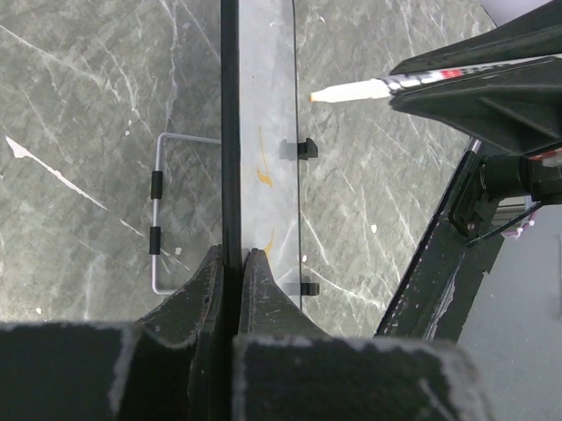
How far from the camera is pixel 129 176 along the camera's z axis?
0.357m

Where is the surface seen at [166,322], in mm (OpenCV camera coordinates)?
(-23, 23, 78)

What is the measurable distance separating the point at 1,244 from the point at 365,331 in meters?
0.388

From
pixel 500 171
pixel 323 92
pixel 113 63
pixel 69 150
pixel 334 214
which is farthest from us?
pixel 500 171

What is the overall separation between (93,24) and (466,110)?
1.088 feet

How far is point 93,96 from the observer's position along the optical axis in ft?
1.138

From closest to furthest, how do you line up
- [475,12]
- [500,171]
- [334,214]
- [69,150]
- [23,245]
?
[23,245]
[69,150]
[334,214]
[500,171]
[475,12]

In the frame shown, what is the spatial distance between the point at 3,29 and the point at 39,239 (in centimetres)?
18.2

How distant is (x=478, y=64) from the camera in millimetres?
186

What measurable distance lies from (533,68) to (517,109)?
2.4 cm

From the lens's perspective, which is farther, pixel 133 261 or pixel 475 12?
pixel 475 12

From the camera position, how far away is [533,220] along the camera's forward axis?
2.112 ft

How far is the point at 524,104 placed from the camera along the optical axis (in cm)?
18.9

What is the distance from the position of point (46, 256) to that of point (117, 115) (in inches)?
5.54

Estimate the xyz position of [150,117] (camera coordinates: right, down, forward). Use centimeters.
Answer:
(-12.6, -9.0, 37.1)

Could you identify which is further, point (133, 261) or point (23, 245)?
point (133, 261)

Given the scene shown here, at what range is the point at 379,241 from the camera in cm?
49.4

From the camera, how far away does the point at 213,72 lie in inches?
16.06

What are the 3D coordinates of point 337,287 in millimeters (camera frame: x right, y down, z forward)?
(64, 89, 458)

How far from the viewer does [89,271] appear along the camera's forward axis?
334 millimetres

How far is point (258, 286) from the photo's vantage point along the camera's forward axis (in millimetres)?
102

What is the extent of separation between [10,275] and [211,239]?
0.175m
